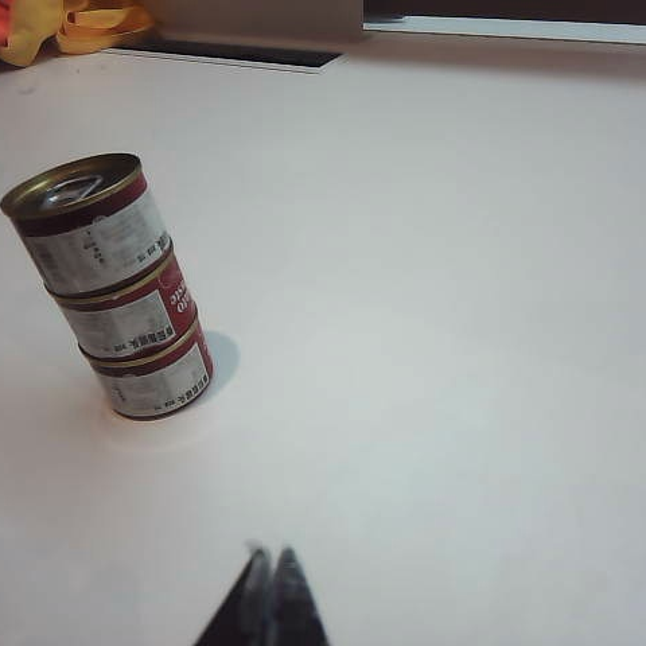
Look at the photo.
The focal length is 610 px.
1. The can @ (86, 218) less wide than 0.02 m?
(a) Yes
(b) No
b
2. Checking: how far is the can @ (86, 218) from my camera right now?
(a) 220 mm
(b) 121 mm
a
